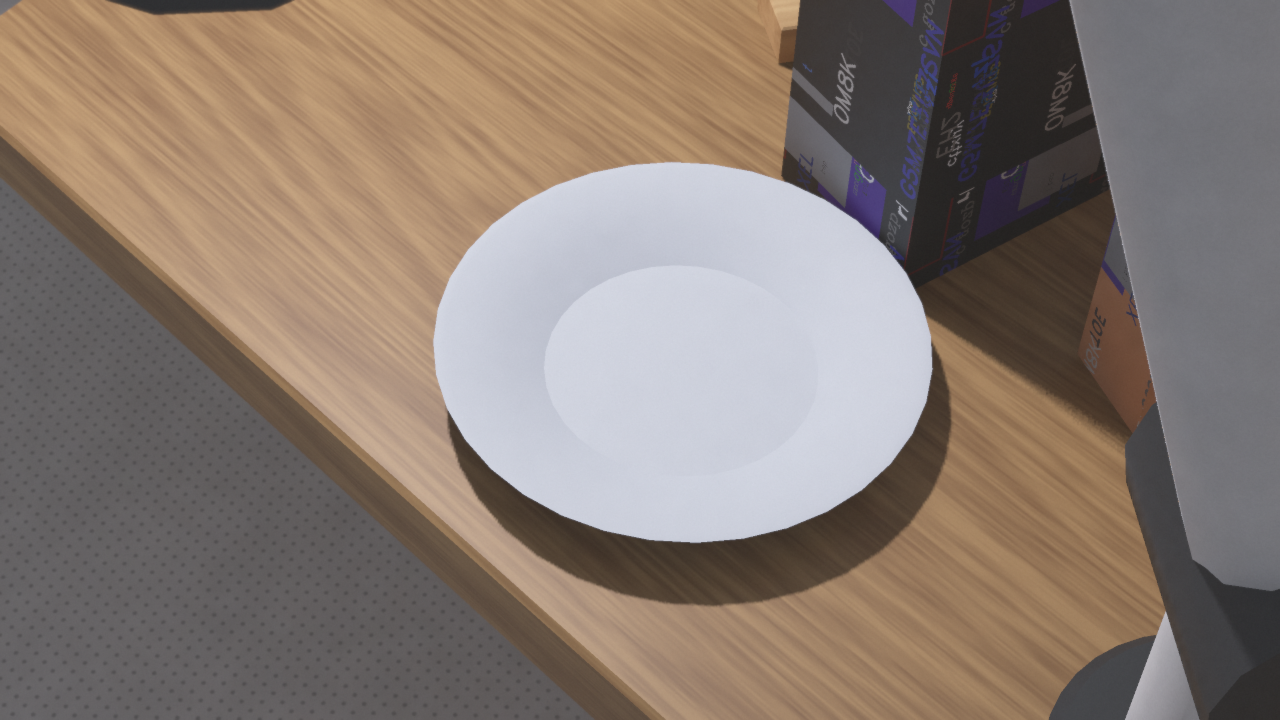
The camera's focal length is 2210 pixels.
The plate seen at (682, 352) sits 66.9 cm from the camera.
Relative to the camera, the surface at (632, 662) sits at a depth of 60.3 cm.
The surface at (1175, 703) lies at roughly 50.3 cm from the camera.
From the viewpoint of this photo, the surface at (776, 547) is 62.9 cm away.
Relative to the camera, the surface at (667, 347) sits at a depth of 67.0 cm.
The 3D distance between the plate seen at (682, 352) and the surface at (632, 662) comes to 10.9 cm.
